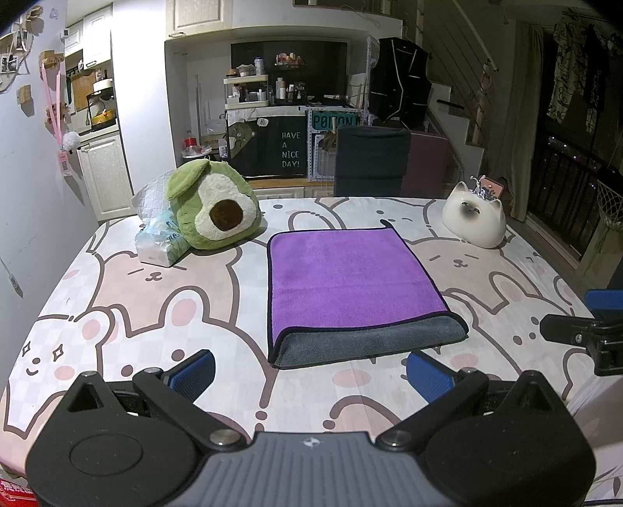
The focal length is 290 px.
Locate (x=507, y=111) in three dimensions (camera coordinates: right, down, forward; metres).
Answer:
(2.098, -1.841, 2.149)

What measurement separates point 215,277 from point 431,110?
2215mm

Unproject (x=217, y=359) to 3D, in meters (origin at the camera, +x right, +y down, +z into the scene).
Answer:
(-0.127, 0.102, 0.373)

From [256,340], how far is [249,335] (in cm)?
1.6

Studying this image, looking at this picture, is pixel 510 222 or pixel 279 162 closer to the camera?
pixel 279 162

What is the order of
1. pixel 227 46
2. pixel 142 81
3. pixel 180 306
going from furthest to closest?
pixel 227 46 > pixel 142 81 > pixel 180 306

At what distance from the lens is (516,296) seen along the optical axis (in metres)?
0.481

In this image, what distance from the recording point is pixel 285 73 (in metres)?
1.763

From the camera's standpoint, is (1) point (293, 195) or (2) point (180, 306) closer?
(2) point (180, 306)

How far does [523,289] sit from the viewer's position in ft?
1.633

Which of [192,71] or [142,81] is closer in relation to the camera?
[142,81]

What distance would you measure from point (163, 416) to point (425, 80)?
2395 mm

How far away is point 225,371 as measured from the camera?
361mm

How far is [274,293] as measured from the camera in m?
0.468

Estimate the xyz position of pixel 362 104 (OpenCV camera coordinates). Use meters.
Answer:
(0.394, -1.360, 1.871)

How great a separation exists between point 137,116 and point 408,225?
82.99 inches

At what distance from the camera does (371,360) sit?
0.380 metres

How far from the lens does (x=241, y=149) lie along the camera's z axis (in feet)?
6.748

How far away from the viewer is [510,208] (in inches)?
98.63

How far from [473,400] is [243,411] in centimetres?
29.8

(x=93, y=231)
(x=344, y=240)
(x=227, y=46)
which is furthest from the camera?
(x=227, y=46)

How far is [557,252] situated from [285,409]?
297.2 cm

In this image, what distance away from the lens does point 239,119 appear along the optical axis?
1896mm
